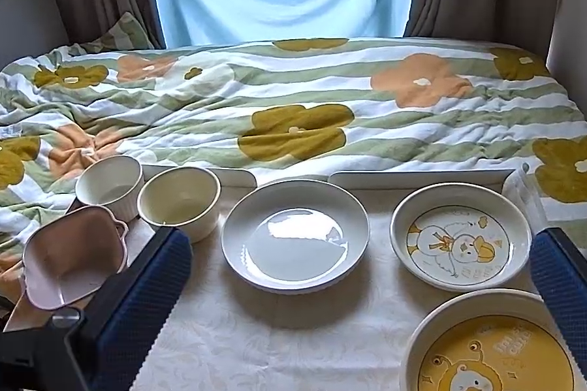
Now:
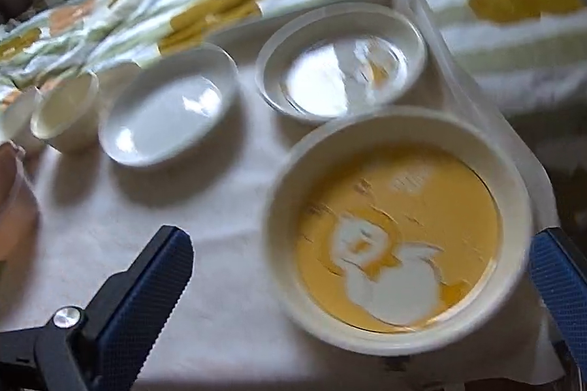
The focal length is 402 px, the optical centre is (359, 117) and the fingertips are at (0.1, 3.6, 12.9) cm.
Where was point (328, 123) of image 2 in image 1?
[452, 292]
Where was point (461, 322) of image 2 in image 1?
out of view
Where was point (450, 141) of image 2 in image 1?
[546, 321]
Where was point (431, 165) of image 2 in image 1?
[528, 335]
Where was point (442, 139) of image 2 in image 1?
[540, 318]
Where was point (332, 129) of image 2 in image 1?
[458, 300]
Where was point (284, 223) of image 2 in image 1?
[416, 368]
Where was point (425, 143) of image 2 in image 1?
[526, 319]
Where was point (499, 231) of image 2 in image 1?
[572, 386]
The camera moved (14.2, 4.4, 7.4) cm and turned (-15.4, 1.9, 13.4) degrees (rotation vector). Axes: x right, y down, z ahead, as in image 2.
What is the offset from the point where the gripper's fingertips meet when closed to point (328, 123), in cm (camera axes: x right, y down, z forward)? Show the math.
Same point in image 1: (452, 292)
Lens distortion: too large to triangulate
Estimated depth ~ 33.6 cm
Right of the camera = (x - centre x) * depth / focal length = (328 - 359) * 33.6 / 402 = -2.6 cm
Down from the camera = (y - centre y) * depth / focal length = (123 - 117) * 33.6 / 402 = 0.5 cm
Offset = (right, down, depth) - fingertips = (-2.6, 0.5, 33.6) - (0.1, 3.6, 12.9) = (-2.7, -3.1, 20.7) cm
Between the fingers? no
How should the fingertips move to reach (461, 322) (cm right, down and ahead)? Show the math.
Same point in image 1: out of view, so can't triangulate
Estimated depth ~ 22.0 cm
Right of the camera ~ 6.3 cm
Down from the camera ~ 12.7 cm
Offset = (right, down, depth) - fingertips = (6.3, 12.7, 22.0) - (0.1, 3.6, 12.9) = (6.2, 9.1, 9.1) cm
Between the fingers? no
